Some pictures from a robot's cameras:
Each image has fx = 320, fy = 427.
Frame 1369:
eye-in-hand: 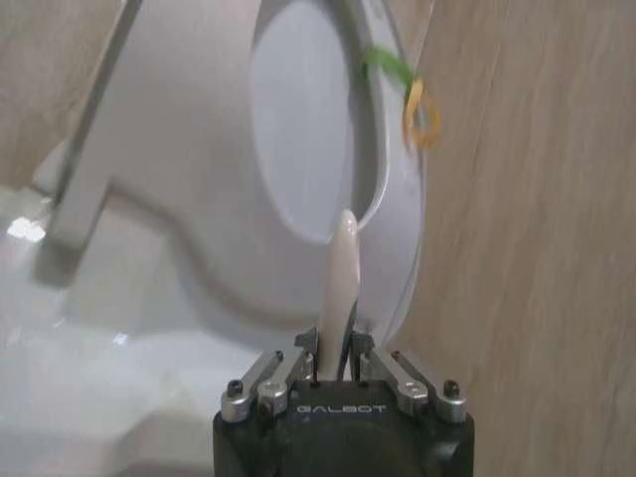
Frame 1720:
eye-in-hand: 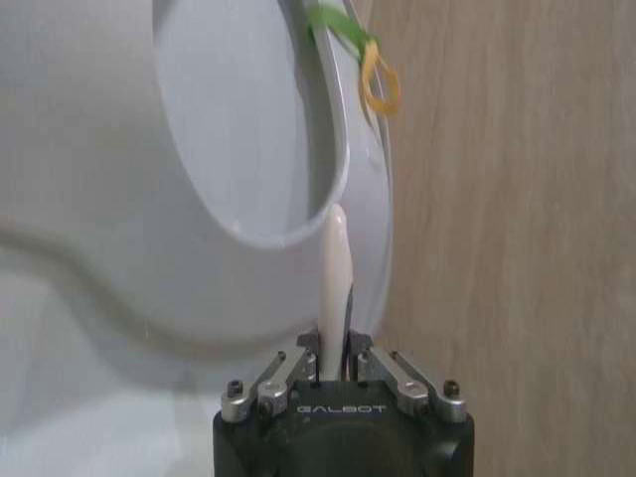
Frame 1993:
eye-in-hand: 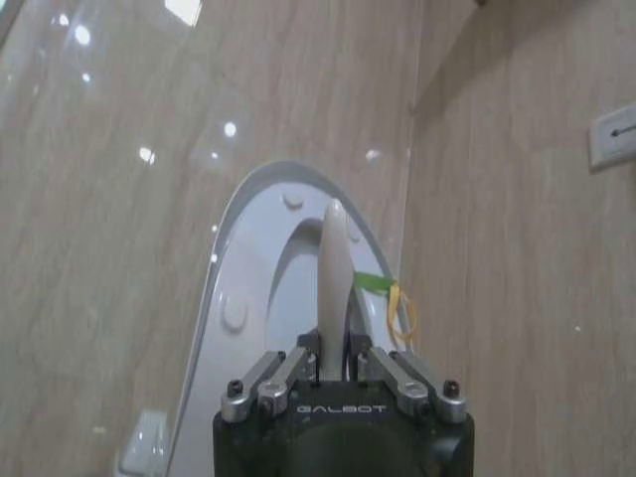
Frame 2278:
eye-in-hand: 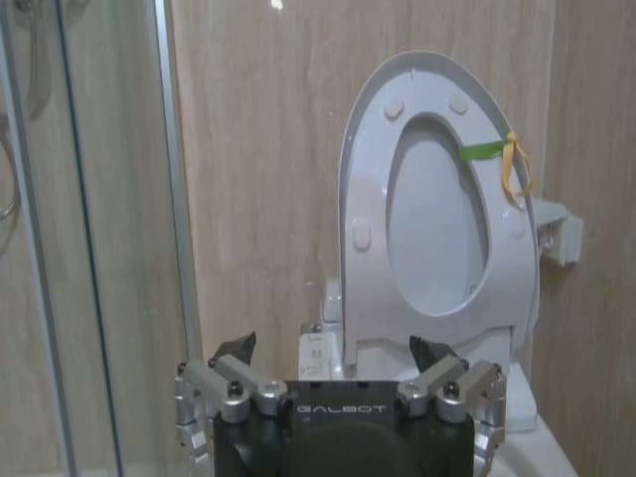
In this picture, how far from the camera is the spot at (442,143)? 0.705 m
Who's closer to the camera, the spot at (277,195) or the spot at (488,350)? the spot at (488,350)
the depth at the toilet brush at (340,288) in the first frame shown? 0.184 m
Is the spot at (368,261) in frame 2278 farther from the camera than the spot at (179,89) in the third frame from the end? yes
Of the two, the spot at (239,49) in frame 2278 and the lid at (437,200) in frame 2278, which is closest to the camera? the lid at (437,200) in frame 2278
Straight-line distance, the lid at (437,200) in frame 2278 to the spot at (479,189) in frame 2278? 0.085 m
